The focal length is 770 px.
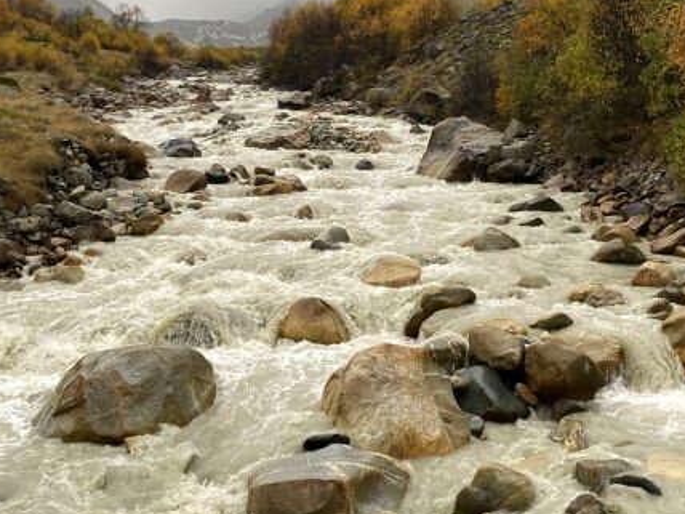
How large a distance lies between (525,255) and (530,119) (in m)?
24.7

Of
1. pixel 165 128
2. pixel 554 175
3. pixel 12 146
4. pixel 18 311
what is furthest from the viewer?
pixel 165 128

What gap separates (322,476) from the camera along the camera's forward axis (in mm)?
12234

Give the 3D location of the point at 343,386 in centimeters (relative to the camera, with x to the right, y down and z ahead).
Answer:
(0, 247, 1520)

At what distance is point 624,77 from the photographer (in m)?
36.1

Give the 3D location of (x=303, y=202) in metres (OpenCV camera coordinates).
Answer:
(-1.70, -2.37, 32.79)

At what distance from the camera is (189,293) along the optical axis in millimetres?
21691

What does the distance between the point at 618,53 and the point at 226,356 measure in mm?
26666

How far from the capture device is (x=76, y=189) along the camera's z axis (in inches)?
1220

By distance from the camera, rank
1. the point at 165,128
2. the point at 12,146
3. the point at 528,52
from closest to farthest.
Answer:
1. the point at 12,146
2. the point at 528,52
3. the point at 165,128

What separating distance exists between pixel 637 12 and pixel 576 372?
25.7 meters

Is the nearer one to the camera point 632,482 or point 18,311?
point 632,482

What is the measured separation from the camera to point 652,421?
1501 cm

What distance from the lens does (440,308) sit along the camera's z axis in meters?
19.9

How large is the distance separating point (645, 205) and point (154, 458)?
71.6 ft

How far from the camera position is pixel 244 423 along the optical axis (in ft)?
50.3

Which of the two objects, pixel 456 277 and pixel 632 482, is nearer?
pixel 632 482

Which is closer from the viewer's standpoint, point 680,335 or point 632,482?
point 632,482

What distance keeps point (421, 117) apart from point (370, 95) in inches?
452

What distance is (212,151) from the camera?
46547 mm

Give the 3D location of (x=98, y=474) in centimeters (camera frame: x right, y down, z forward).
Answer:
(-428, 377, 1368)

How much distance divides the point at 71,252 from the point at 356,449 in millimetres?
15623

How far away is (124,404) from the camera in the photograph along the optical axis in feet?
49.3
